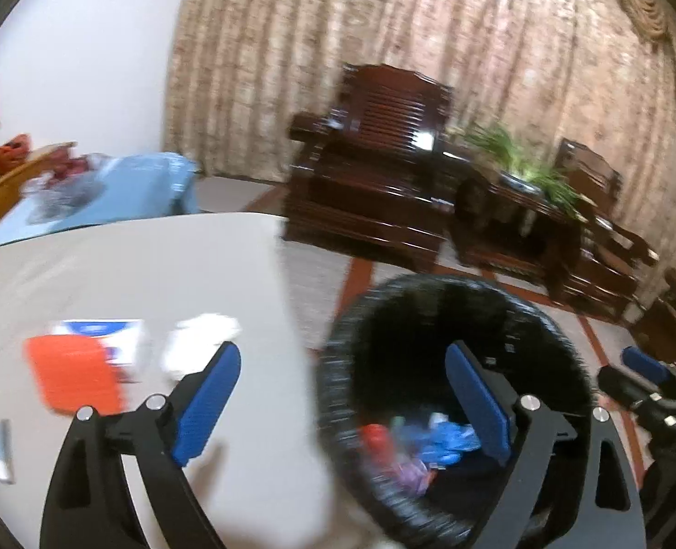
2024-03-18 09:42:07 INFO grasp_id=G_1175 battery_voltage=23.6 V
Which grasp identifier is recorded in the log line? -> The identifier is G_1175.
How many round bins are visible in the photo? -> There is one round bin visible.
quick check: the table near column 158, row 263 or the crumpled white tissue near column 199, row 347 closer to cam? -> the crumpled white tissue
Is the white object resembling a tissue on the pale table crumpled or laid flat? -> The white object is crumpled.
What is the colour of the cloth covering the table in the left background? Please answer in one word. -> Blue
